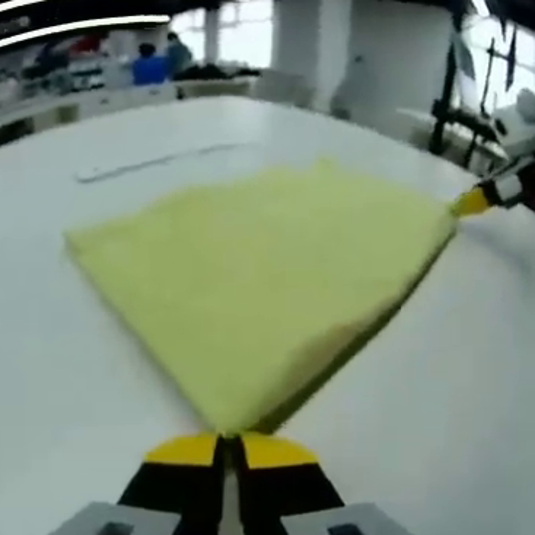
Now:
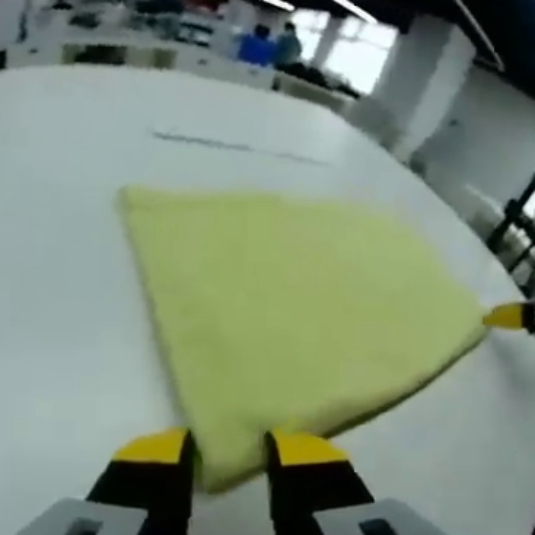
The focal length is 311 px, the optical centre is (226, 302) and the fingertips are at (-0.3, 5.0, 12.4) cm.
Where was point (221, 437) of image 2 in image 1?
[227, 405]
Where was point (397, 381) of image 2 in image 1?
[385, 292]
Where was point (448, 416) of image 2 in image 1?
[449, 308]
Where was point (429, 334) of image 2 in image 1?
[397, 245]
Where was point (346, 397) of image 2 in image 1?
[338, 323]
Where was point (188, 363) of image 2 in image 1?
[174, 356]
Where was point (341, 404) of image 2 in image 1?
[338, 328]
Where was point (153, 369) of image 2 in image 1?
[146, 375]
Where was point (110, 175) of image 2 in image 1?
[49, 230]
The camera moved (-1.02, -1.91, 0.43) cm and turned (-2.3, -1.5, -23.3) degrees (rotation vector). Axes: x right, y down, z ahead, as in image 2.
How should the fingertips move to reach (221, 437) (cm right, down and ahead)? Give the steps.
Match in image 1: (227, 405)
Lens distortion: too large to triangulate
Depth by eye ≈ 12.1 cm
Right of the camera ≈ -0.2 cm
Down from the camera ≈ 5.7 cm
From the fingertips = (right, down, depth) − fingertips = (-0.2, 5.7, 12.1) − (-0.3, 5.0, 12.4) = (0.1, 0.7, -0.3) cm
Between the fingers? yes
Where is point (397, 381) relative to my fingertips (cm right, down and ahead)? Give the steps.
Match in image 1: (385, 292)
Lens distortion: too large to triangulate
Depth by eye ≈ 17.2 cm
Right of the camera ≈ 10.9 cm
Down from the camera ≈ 5.0 cm
From the fingertips = (right, down, depth) − fingertips = (10.9, 5.0, 17.2) − (-0.3, 5.0, 12.4) = (11.2, 0.0, 4.8) cm
Between the fingers? no
